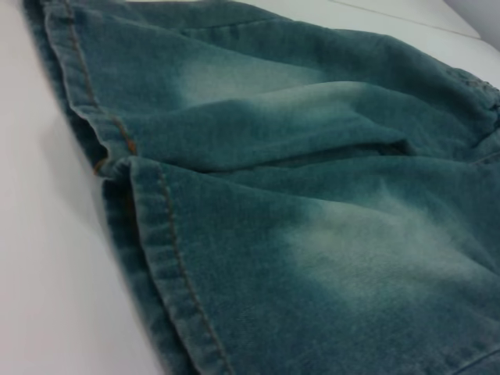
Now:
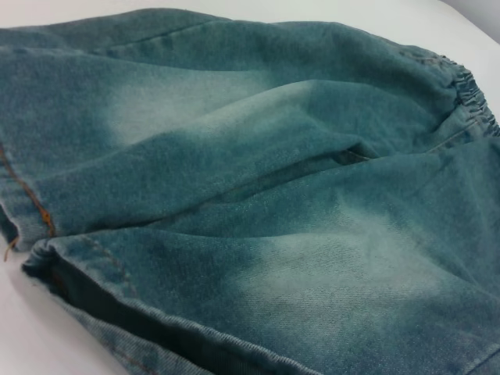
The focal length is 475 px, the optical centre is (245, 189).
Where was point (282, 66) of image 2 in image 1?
[335, 69]
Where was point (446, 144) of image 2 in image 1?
[484, 161]
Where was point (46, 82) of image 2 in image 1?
[130, 47]
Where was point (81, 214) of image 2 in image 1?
[158, 150]
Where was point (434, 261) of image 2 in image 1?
[467, 256]
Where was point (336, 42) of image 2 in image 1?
[388, 53]
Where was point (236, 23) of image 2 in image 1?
[297, 24]
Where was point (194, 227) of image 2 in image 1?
[250, 183]
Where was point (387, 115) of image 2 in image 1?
[429, 126]
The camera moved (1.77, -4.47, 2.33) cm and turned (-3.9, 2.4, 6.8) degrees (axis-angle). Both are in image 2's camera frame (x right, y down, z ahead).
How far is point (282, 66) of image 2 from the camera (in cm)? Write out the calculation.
In image 1: (335, 69)
Lens distortion: small
With the camera's turn undone = (335, 69) rotated by (3.9, -2.4, -6.8) degrees = (299, 26)
Shift in y = 26 − 66 = -40 px
Pixels from centre = 26 − 189 = -163 px
Depth = (focal length × move down − pixels from centre × move ahead) ÷ shift = (475 × (-4.47) − (-163) × 2.33) ÷ (-40) = (-2123.25 − (-379.79)) ÷ (-40) = -1743.46 ÷ (-40) = 43.6 cm
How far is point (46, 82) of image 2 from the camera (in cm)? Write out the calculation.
In image 1: (130, 47)
Lens distortion: small
With the camera's turn undone = (130, 47) rotated by (3.9, -2.4, -6.8) degrees = (87, 26)
Shift in y = 26 − 82 = -56 px
Pixels from centre = 26 − 189 = -163 px
Depth = (focal length × move down − pixels from centre × move ahead) ÷ shift = (475 × (-4.47) − (-163) × 2.33) ÷ (-56) = (-2123.25 − (-379.79)) ÷ (-56) = -1743.46 ÷ (-56) = 31.1 cm
